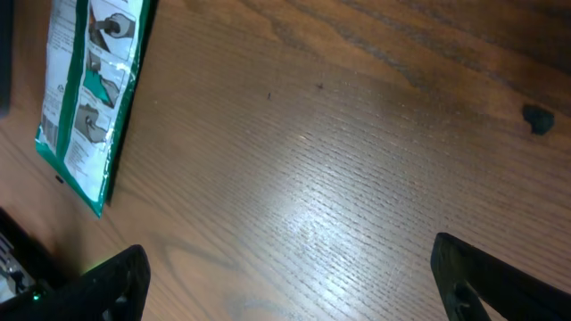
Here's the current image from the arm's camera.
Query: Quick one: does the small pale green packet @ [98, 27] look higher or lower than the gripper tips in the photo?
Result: higher
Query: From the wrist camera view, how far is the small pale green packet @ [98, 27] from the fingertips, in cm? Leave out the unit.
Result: 27.1
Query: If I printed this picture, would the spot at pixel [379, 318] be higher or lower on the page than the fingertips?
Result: lower
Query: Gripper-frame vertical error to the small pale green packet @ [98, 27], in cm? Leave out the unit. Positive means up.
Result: 7.2
